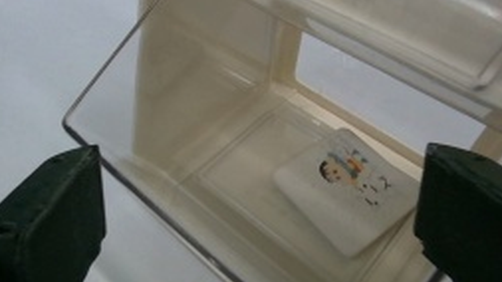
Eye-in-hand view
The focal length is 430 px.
For a 5 inches opening, is the small white card narrow enough? True or false?

true

Checking: how far is the small white card from my camera right now? Answer in a sentence.

Its depth is about 9.1 inches.

